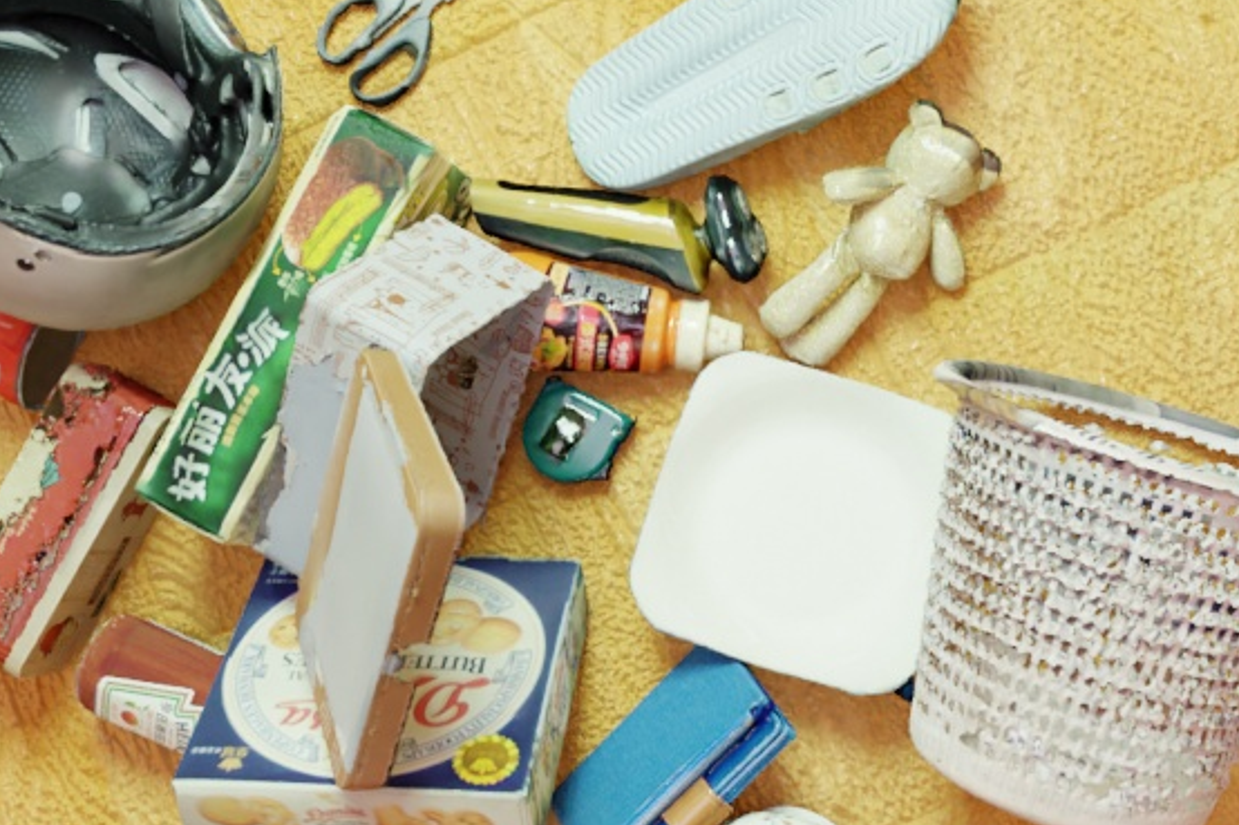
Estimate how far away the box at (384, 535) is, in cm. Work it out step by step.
Endpoints: (500, 247), (337, 779)
Real size ≈ 27.7 cm
Size in the image = √((500 − 337)² + (779 − 247)²) = 556 px
Focal length ≈ 2050 px
Distance = focal length × real size / size in the image = 2050 × 27.7 / 556 = 102.1 cm
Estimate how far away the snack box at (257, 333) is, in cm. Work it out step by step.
Endpoints: (415, 135), (195, 530)
Real size ≈ 24.9 cm
Size in the image = √((415 − 195)² + (530 − 135)²) = 452 px
Distance = focal length × real size / size in the image = 2050 × 24.9 / 452 = 112.9 cm
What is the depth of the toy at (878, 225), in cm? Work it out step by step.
Endpoints: (768, 333), (993, 153)
Real size ≈ 15.7 cm
Size in the image = √((993 − 768)² + (333 − 153)²) = 288 px
Distance = focal length × real size / size in the image = 2050 × 15.7 / 288 = 111.8 cm
